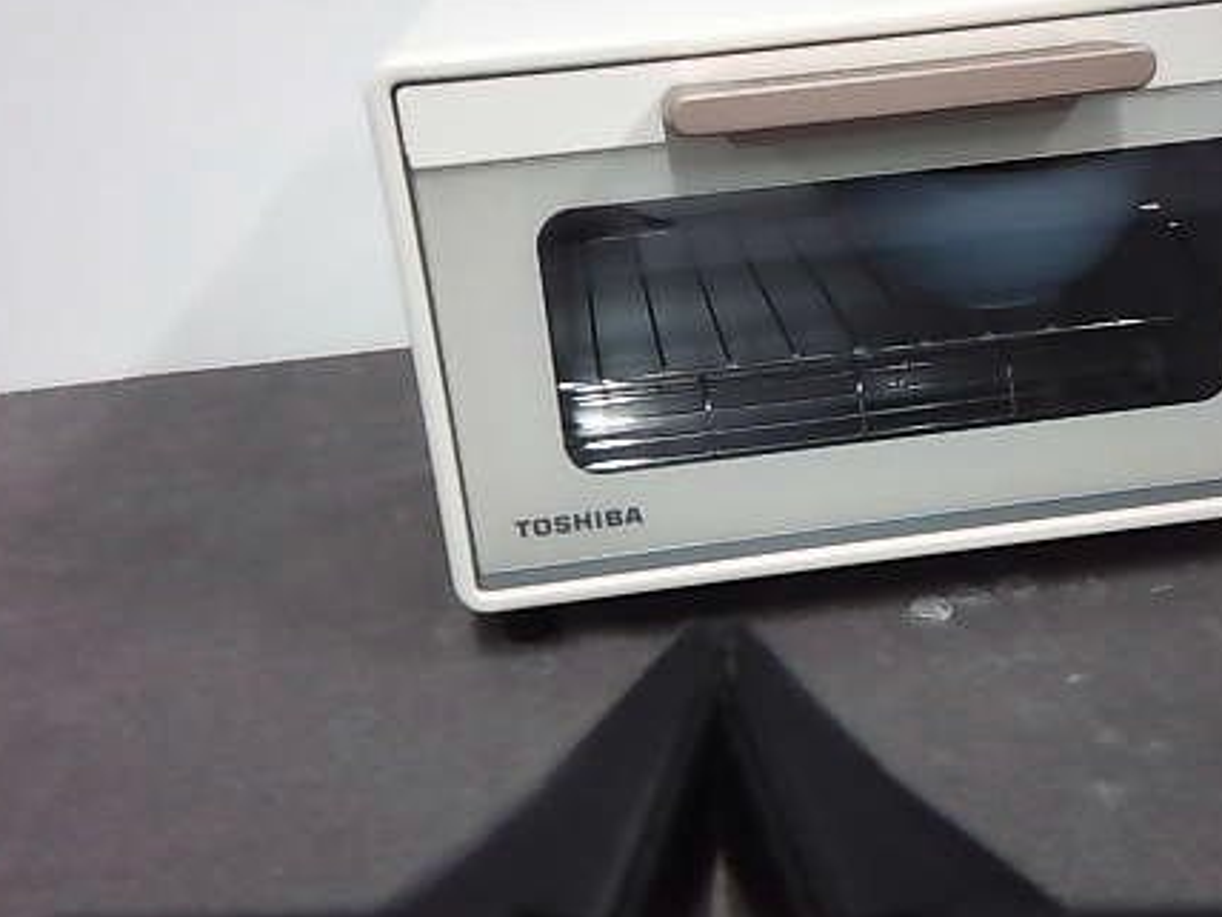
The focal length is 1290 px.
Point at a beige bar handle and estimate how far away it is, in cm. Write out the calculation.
Location: (1083, 69)
Opposite edges: (663, 114), (1154, 62)
Apparent size = sqrt((1154 - 663)^2 + (114 - 62)^2) = 494 px
Actual size: about 13.7 cm
Distance from the camera = focal length * actual size / apparent size = 1290 * 13.7 / 494 = 35.8 cm
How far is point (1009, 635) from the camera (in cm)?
44.1
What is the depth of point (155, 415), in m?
0.685
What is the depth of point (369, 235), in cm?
72.8
